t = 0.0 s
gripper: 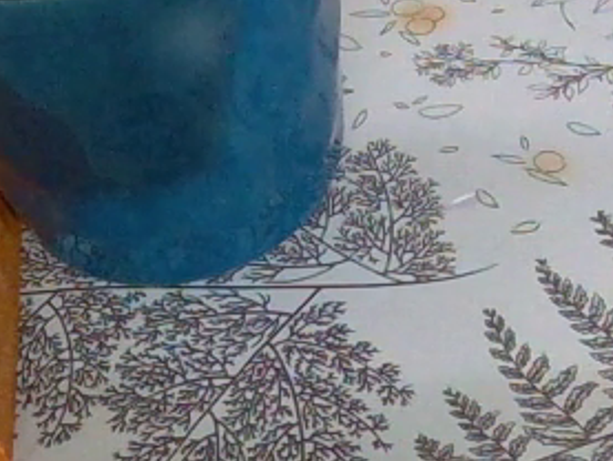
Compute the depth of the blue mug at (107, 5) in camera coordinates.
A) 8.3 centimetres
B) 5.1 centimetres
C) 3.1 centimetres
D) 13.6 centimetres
D)
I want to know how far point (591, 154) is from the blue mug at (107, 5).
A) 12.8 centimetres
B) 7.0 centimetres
A)
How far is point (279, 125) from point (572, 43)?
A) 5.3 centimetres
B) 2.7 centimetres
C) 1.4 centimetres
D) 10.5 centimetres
D)
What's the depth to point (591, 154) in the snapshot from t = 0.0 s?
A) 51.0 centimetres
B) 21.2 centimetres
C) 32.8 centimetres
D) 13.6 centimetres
B)
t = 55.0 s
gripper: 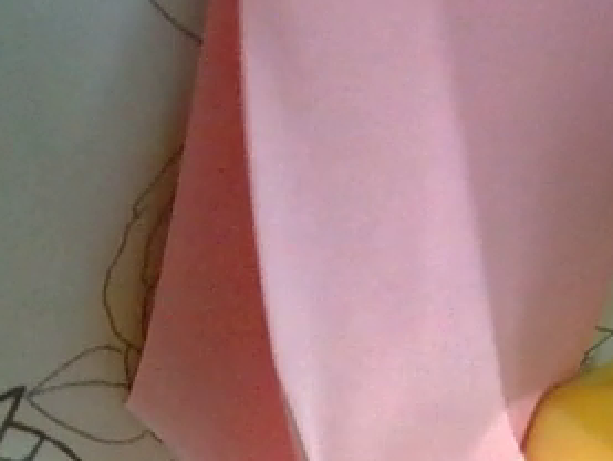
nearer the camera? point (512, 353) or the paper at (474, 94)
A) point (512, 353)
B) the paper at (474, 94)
B)
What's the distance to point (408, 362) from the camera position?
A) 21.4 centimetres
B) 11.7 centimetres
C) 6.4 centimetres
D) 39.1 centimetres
B)
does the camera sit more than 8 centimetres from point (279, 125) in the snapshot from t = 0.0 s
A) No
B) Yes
B)
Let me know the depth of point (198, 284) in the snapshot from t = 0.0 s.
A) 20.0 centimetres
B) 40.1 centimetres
A)
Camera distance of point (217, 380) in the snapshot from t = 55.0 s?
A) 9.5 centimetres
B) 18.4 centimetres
A)
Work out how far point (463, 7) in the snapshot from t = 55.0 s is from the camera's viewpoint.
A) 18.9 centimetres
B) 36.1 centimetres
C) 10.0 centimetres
C)
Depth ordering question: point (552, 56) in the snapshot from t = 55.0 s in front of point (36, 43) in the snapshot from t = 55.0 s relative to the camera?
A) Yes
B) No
B)
